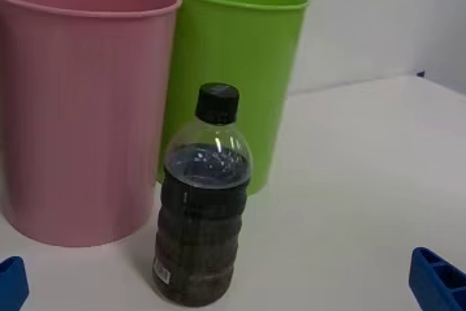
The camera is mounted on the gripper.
Q1. Standing equally far from each, which of the cap at 211,102 or the pink bin at 82,85 would call for the longer focal length to fill the shot?
A1. the cap

Q2. Should the robot plan a narrower path for the cap at 211,102 than for the pink bin at 82,85?
A2. yes

